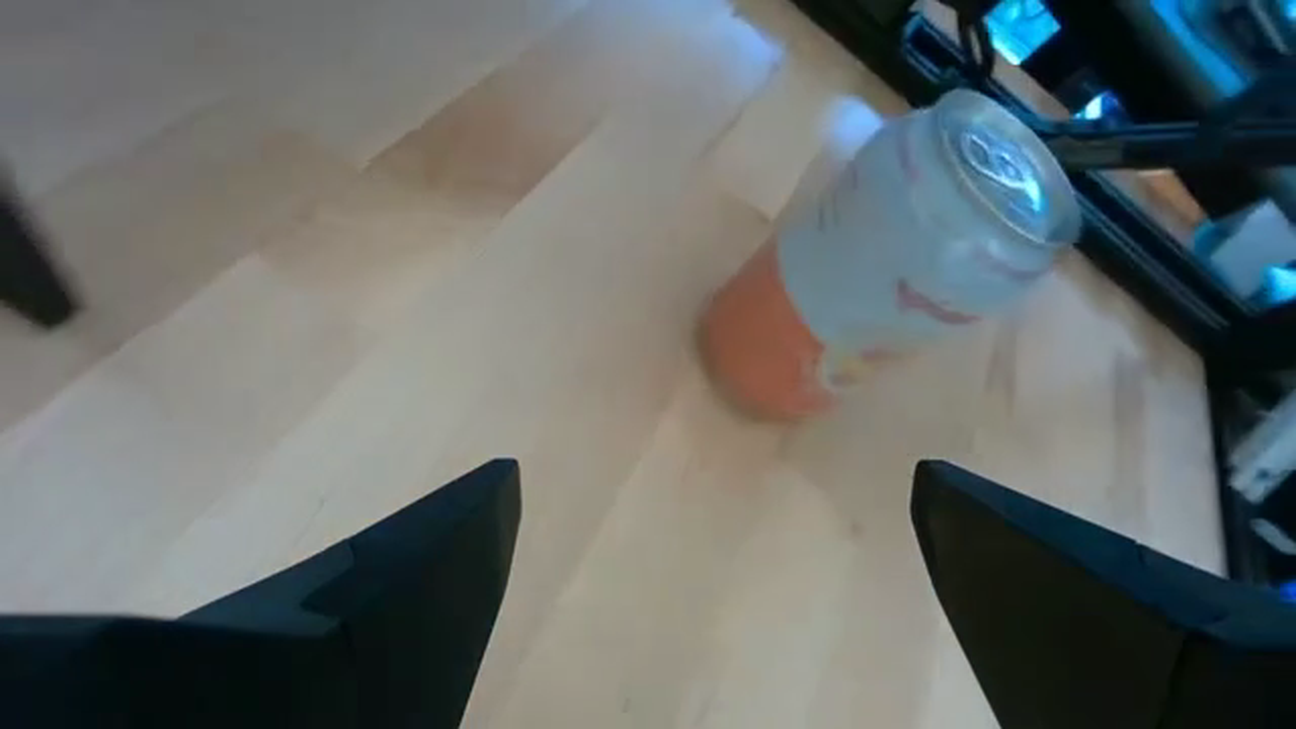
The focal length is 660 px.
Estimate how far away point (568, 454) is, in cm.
22.1
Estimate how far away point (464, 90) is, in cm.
26.9
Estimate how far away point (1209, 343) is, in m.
0.464
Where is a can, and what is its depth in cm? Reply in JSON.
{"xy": [889, 256], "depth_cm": 19.1}
